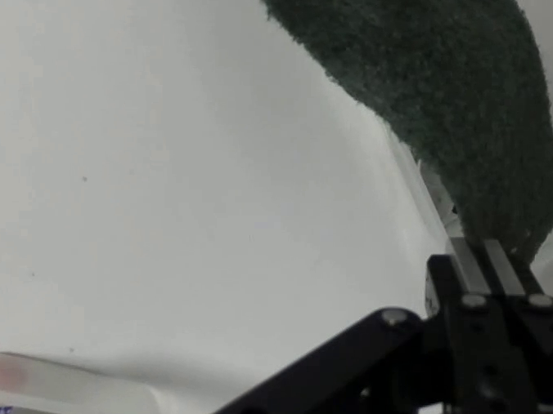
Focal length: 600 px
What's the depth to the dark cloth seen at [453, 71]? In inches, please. 6.5
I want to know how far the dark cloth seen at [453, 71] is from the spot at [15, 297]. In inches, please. 7.7
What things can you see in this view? I can see a dark green cloth, a pale surface, a whitish object with rounded edges, and my black gripper.
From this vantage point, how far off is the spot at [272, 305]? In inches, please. 11.7
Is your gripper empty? No, it isn't.
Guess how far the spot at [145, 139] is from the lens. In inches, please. 10.2
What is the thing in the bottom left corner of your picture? It is a whitish, smooth object with a faint reddish patch and some purple marking, only partly in view.
